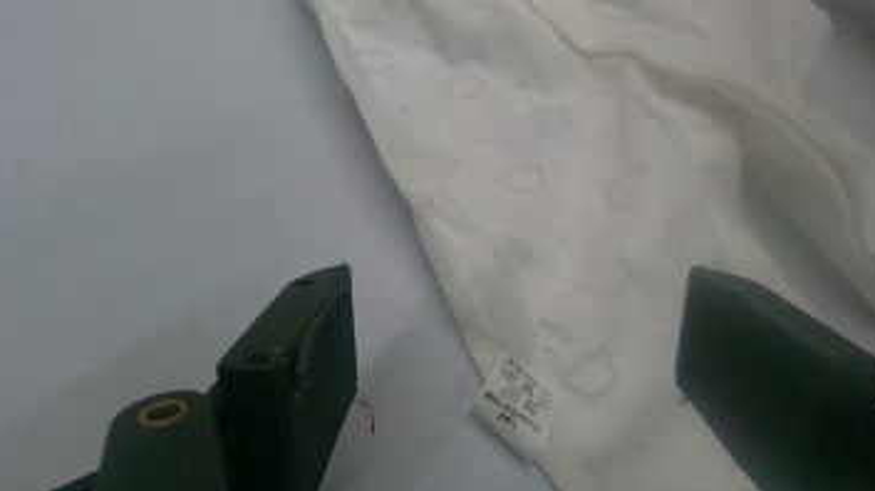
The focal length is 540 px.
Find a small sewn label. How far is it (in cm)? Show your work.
Position in the image: (511, 407)
Edge pixels: (485, 374), (547, 435)
Size in the image = √((547 − 485)² + (435 − 374)²) = 87 px
True size ≈ 2.2 cm
Distance = focal length × true size ÷ size in the image = 540 × 2.2 ÷ 87 = 13.7 cm
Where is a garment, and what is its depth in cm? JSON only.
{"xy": [573, 120], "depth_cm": 19.9}
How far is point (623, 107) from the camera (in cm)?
19.9
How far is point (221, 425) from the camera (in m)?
0.067
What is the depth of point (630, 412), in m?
0.146
